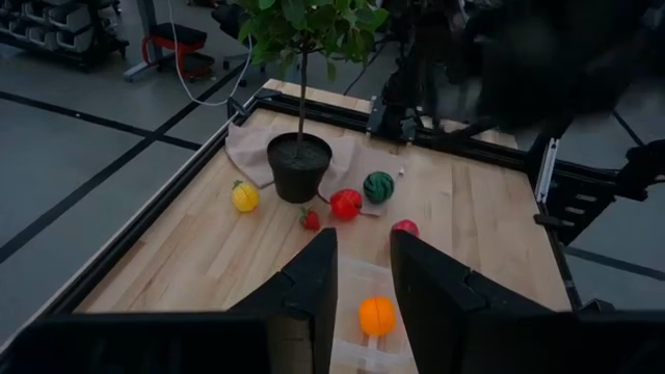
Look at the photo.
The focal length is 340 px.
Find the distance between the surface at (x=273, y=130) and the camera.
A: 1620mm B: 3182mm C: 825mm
C
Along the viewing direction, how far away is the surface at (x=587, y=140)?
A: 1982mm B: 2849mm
B
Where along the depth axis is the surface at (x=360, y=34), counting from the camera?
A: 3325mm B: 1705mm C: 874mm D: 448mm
D
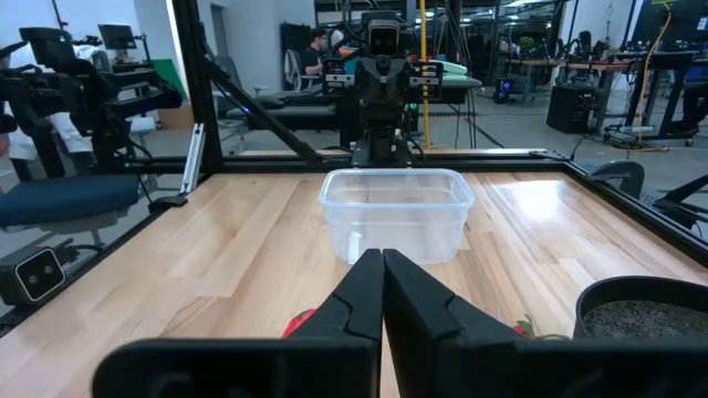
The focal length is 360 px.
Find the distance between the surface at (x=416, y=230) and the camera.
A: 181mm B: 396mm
B
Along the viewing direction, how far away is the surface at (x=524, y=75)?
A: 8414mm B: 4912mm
B
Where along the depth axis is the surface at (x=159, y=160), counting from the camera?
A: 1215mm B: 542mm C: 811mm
C
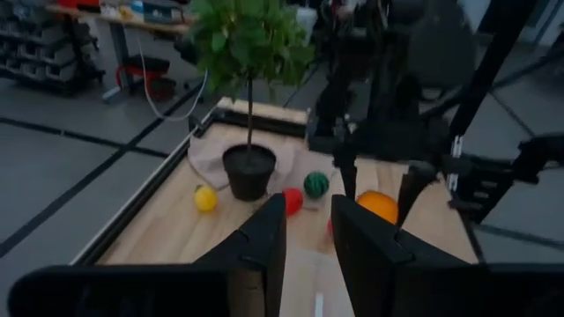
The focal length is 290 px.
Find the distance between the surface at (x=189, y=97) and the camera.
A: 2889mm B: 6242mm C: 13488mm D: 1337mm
A
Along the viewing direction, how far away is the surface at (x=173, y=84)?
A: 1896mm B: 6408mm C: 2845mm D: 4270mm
C
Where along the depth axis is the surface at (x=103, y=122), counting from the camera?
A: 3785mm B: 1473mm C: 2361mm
C
